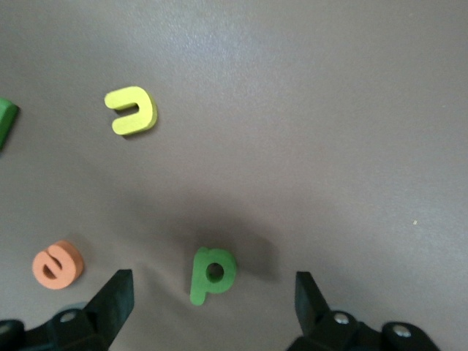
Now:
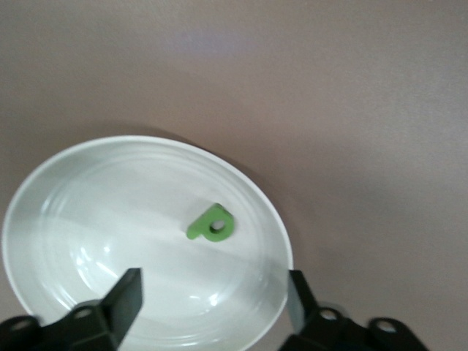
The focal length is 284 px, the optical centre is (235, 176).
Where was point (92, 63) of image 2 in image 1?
[457, 299]
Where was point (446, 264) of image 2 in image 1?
out of view
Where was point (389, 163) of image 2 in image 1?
out of view
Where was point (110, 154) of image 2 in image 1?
out of view
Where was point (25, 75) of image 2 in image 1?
[380, 293]
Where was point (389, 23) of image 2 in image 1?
out of view
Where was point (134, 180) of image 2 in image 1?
out of view
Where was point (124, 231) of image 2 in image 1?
out of view
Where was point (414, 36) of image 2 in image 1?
out of view
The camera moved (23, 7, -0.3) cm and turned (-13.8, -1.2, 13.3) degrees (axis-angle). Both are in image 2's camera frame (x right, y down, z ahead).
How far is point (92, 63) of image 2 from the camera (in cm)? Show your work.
Match in image 1: (457, 299)
Lens distortion: small
With the camera's turn undone = (457, 299) rotated by (13.8, 1.2, -13.3) degrees = (469, 174)
Shift in x = 469 - 92 = 377 px
Pixels from centre = 469 - 235 = 234 px
Depth = (focal length * move right - pixels from centre * move ahead) / shift = (284 * 23 - 234 * (-0.3)) / 377 = (6532 - (-70.2)) / 377 = 6602.2 / 377 = 17.5 cm
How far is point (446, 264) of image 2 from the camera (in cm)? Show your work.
Match in image 1: out of view, so can't triangulate
Depth: about 22.3 cm
